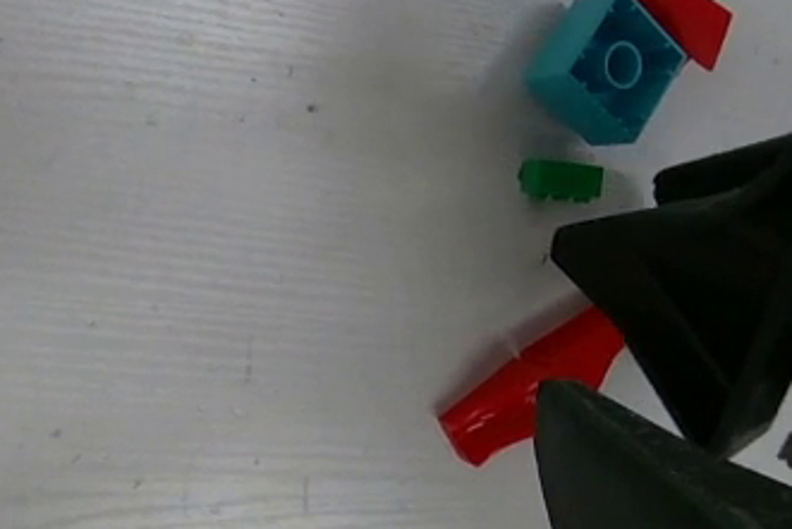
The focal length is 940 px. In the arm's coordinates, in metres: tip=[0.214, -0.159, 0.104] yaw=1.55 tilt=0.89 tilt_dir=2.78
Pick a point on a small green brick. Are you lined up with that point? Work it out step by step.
Small green brick: at (544, 178)
Going straight down, the gripper lands at: (121, 339)
Offset right in the image ≈ 0.124 m
Offset up in the image ≈ 0.043 m
Image right, in the arm's axes = (cos(yaw), sin(yaw)) = (cos(1.55), sin(1.55)) = (0.021, 1.000)
Image up, in the arm's axes = (-sin(yaw), cos(yaw)) = (-1.000, 0.021)
Move = offset right * image right + offset up * image up = 0.124 * (0.021, 1.000) + 0.043 * (-1.000, 0.021) = (-0.040, 0.125) m
Target = tip + move = (0.214, -0.159) + (-0.040, 0.125) = (0.174, -0.034) m
Length of the move = sqrt((-0.040)^2 + 0.125^2) = 0.131 m
Lined up (within 0.02 m)? 0.131 >= 0.02, so no
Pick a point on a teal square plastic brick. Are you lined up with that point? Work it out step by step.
Teal square plastic brick: at (606, 63)
Going straight down, the gripper lands at: (121, 339)
Offset right in the image ≈ 0.136 m
Offset up in the image ≈ 0.075 m
Image right, in the arm's axes = (cos(yaw), sin(yaw)) = (cos(1.55), sin(1.55)) = (0.021, 1.000)
Image up, in the arm's axes = (-sin(yaw), cos(yaw)) = (-1.000, 0.021)
Move = offset right * image right + offset up * image up = 0.136 * (0.021, 1.000) + 0.075 * (-1.000, 0.021) = (-0.072, 0.138) m
Target = tip + move = (0.214, -0.159) + (-0.072, 0.138) = (0.142, -0.021) m
Length of the move = sqrt((-0.072)^2 + 0.138^2) = 0.156 m
Lined up (within 0.02 m)? 0.156 >= 0.02, so no
